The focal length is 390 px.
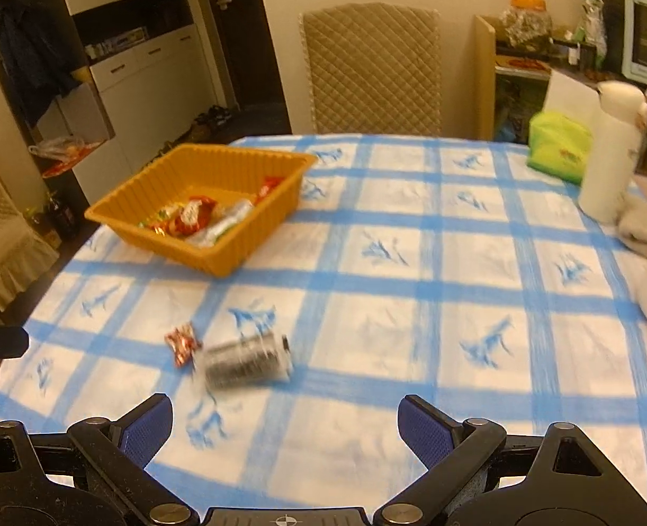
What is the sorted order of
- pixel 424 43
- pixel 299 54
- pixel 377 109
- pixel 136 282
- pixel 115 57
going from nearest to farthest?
pixel 136 282 < pixel 424 43 < pixel 377 109 < pixel 299 54 < pixel 115 57

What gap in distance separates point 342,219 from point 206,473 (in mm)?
334

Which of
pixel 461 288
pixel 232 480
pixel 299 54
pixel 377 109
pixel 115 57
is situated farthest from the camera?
pixel 115 57

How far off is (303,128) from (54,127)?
1640 millimetres

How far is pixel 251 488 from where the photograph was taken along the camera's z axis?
10.00 inches

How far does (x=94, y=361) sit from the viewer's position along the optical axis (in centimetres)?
36.5

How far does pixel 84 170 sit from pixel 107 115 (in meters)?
0.383

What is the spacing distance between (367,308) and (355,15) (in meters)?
1.049

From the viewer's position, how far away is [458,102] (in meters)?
1.301

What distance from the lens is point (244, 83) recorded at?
3.153 metres

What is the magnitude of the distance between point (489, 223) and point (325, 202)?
0.215 meters

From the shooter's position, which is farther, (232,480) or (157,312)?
(157,312)

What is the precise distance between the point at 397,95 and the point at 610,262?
0.949 metres

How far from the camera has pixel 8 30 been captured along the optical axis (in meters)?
1.344

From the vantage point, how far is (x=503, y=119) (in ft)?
3.411

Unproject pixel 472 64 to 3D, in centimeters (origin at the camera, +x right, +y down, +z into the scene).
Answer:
(52.6, -69.8, 119.0)

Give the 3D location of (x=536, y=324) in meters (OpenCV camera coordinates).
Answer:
(0.204, 0.053, 0.335)

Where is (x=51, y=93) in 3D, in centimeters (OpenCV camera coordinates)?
(-154.7, -105.5, 176.8)

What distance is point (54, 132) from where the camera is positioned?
1.951 meters

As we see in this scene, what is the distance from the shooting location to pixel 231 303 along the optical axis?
405mm

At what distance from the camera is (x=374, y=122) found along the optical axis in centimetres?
124.0

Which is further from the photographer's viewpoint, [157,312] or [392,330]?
[157,312]

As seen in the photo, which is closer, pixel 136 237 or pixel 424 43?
pixel 136 237
